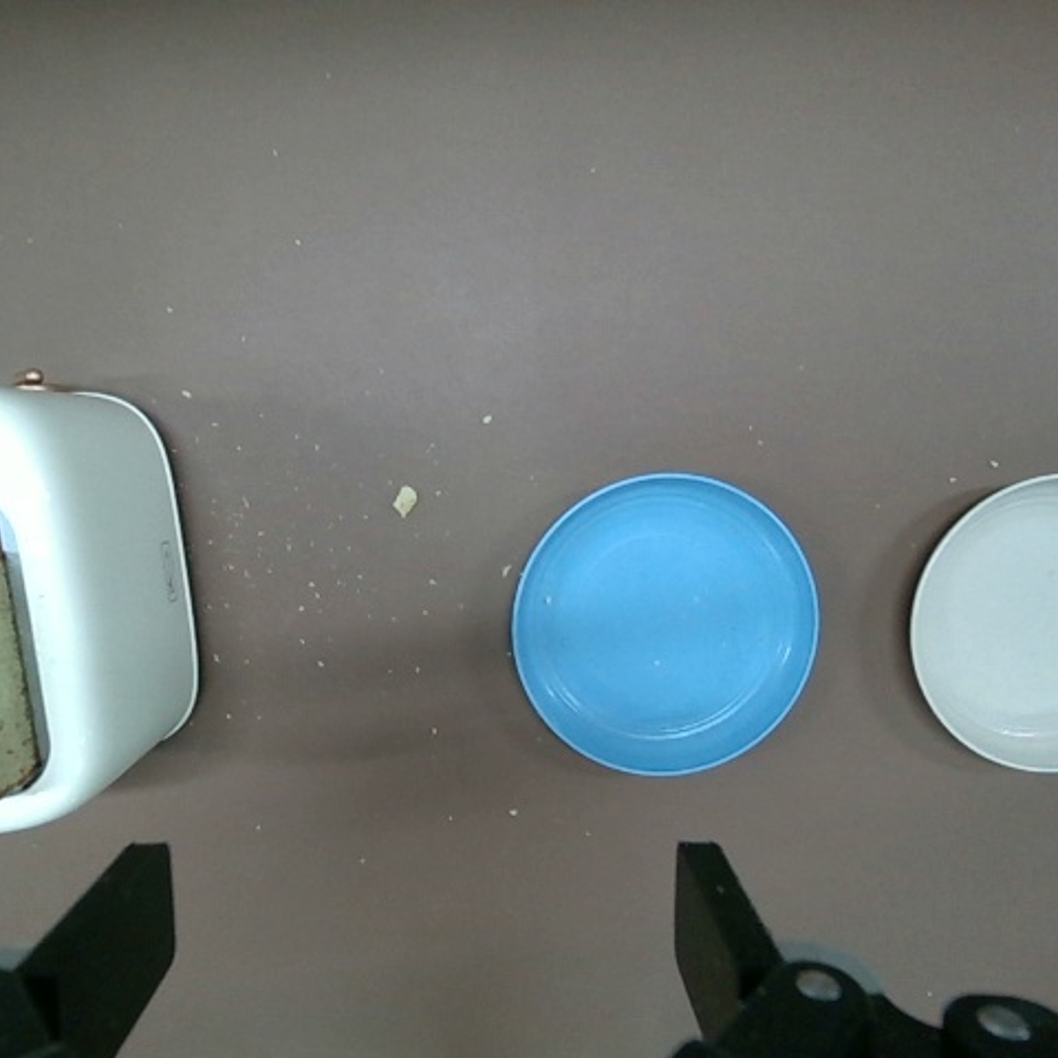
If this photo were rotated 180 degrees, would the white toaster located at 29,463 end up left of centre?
No.

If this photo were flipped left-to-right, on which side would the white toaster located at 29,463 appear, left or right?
Right.

